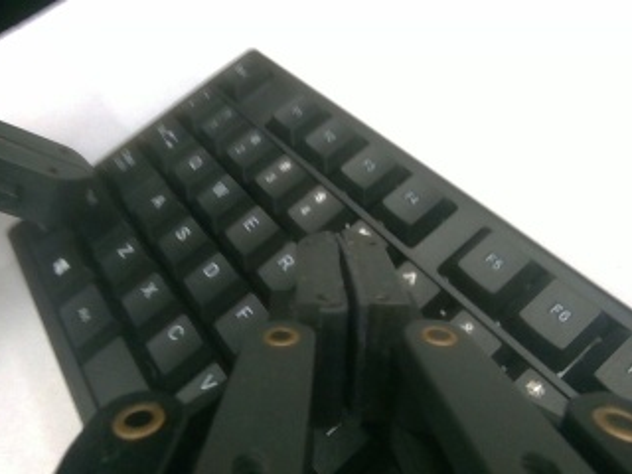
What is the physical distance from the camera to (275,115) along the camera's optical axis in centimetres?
15.7

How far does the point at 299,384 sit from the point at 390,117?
14.2cm

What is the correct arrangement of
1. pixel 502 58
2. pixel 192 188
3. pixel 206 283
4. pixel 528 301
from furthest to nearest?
pixel 502 58
pixel 192 188
pixel 206 283
pixel 528 301

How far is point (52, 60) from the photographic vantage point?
25.0cm

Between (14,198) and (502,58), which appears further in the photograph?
(502,58)

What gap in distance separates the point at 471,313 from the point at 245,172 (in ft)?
0.28

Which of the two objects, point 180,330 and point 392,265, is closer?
point 392,265

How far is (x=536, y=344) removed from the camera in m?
0.10

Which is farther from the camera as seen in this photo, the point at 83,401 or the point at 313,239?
the point at 83,401

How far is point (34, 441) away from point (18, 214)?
7.6cm

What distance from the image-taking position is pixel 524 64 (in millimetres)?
178

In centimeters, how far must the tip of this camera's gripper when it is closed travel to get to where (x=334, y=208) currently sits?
2.4

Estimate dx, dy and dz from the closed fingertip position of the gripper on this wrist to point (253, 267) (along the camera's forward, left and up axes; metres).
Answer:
(0.016, 0.023, -0.003)

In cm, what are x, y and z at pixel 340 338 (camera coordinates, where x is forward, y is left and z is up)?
(7.4, -0.4, -1.7)

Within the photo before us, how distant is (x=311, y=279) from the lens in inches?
3.20

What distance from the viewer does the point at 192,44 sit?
9.05 inches

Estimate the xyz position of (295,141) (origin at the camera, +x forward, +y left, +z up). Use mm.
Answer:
(152, 7, 34)

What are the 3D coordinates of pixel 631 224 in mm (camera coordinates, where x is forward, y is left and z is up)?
(136, -97, 4)

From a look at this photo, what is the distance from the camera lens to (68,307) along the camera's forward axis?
0.14 meters

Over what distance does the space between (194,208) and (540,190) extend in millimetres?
118

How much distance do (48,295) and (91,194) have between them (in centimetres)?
4.0

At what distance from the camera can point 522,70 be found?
17.6cm

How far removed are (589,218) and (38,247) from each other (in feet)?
0.62

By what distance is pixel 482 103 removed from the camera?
0.561 ft

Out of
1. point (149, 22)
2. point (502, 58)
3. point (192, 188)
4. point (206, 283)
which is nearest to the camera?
point (206, 283)

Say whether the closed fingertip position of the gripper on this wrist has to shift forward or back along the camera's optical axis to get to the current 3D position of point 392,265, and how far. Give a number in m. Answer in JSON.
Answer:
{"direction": "back", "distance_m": 0.027}

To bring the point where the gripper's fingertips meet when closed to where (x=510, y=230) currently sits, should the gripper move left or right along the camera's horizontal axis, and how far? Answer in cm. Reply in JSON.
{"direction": "right", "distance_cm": 4.9}
